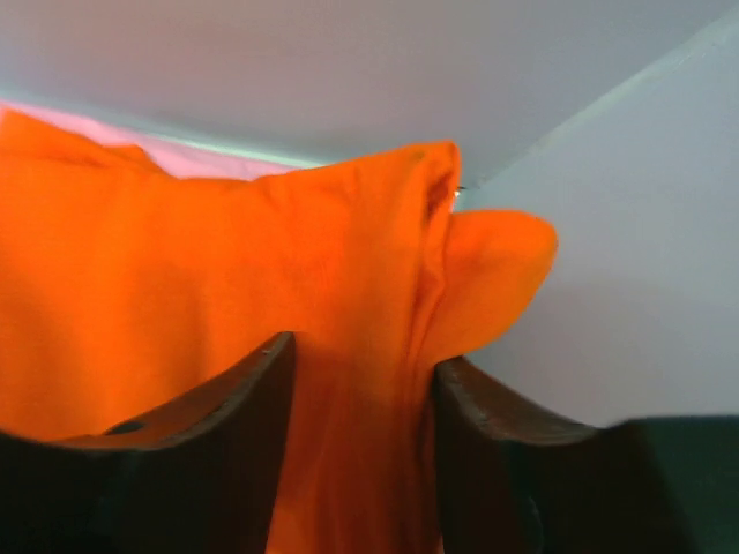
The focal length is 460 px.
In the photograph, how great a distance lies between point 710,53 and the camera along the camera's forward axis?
16.0cm

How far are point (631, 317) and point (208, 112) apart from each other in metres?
0.209

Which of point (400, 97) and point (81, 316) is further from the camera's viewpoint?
point (400, 97)

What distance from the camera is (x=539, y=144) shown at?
24.2 cm

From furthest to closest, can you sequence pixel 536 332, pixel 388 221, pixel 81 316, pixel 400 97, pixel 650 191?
pixel 536 332, pixel 400 97, pixel 650 191, pixel 81 316, pixel 388 221

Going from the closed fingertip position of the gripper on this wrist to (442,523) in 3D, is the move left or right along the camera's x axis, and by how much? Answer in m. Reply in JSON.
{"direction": "right", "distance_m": 0.022}

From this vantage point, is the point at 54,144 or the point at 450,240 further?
the point at 54,144

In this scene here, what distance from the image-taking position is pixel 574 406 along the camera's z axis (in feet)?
0.669

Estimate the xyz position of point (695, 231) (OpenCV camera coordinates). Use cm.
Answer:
(11.5, -1.7, 16.0)

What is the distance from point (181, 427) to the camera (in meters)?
0.074

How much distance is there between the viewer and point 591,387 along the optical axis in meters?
0.196

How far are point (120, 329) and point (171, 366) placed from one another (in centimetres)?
2.2

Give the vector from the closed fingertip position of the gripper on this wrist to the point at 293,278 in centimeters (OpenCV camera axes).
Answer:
(-2.2, -2.0, 1.0)

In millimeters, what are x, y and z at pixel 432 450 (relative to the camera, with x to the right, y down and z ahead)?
(16, 44, 117)

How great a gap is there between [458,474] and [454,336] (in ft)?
0.140

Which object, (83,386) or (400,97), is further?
(400,97)

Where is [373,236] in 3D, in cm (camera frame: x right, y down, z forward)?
(0.1, -1.3, 13.8)

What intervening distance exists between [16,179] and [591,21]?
21.4cm

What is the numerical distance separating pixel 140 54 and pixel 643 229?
211 mm

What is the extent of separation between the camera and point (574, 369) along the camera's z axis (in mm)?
207

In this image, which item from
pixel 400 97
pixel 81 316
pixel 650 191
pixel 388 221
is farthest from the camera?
pixel 400 97

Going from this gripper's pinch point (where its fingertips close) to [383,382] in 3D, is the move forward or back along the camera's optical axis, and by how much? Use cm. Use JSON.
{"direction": "back", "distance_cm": 3.0}

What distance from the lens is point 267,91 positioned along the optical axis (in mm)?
201

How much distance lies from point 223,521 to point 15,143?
0.580 feet

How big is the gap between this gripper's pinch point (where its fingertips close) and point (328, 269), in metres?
0.025

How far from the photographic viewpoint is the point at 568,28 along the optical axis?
161mm

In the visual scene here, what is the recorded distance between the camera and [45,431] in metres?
0.144
